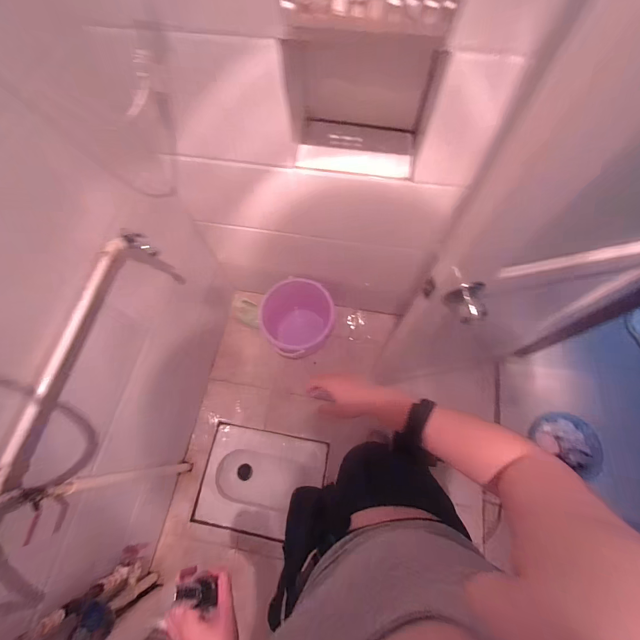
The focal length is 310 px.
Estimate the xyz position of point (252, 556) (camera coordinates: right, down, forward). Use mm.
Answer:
(-301, 1055, 1385)

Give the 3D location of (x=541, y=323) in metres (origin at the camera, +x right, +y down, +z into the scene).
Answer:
(0.994, 0.014, 1.397)

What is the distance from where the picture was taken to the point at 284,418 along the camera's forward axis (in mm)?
1577

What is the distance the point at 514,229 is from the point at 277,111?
30.82 inches

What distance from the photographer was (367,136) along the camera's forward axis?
3.122 ft

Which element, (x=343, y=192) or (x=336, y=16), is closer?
(x=336, y=16)

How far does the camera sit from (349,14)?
1.461 ft

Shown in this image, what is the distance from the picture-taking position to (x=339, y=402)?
157.4 centimetres

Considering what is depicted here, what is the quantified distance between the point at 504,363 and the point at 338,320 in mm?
832

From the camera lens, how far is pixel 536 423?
4.706 feet

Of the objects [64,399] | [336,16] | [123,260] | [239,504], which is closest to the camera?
[336,16]

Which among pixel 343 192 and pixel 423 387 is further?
pixel 423 387

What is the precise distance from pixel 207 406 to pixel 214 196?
3.396ft

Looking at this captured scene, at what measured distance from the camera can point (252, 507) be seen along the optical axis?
1.476m

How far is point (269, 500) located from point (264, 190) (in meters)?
1.402

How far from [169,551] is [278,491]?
49.6cm

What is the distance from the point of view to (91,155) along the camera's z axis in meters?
0.732

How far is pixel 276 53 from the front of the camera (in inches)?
24.68

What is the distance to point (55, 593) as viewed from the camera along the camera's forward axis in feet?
2.592

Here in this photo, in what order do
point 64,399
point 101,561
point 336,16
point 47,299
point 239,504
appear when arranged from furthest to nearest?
point 239,504 → point 101,561 → point 64,399 → point 47,299 → point 336,16

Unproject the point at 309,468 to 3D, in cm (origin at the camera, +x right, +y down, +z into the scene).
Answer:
(-5.3, 72.3, 151.1)

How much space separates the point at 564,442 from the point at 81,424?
5.970 feet
